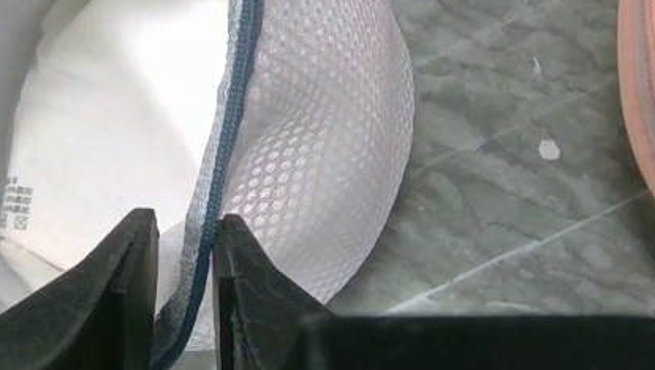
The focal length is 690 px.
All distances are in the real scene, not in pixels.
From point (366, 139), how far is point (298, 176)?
0.024 metres

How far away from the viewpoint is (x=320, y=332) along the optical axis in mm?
35

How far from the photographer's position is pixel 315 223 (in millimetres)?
182

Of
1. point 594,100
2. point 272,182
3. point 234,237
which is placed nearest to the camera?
point 234,237

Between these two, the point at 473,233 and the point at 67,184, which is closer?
the point at 67,184

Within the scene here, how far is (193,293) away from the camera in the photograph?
0.140m

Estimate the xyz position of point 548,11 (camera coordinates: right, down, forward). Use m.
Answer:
(0.077, -0.062, 0.256)

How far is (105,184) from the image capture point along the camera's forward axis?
23.2 cm

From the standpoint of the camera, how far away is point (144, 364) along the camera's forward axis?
0.119m

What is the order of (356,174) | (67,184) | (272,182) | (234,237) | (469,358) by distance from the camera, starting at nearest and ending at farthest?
(469,358) → (234,237) → (272,182) → (356,174) → (67,184)

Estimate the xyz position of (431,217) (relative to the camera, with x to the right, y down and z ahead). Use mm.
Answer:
(36, 11, 262)

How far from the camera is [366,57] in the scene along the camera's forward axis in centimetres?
17.7

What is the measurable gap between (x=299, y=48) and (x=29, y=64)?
12.4 cm

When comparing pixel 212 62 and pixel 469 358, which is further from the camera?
pixel 212 62

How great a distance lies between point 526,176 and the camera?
25.8 centimetres

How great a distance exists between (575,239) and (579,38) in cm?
7.0

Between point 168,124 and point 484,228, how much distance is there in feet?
0.391

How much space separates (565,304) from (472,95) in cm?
7.9

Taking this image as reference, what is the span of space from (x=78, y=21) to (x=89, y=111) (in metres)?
0.033

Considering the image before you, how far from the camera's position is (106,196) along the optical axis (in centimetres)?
23.1

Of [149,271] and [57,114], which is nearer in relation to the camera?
[149,271]

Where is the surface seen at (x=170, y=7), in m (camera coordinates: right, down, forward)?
(-0.055, -0.062, 0.231)

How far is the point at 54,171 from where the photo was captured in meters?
0.231
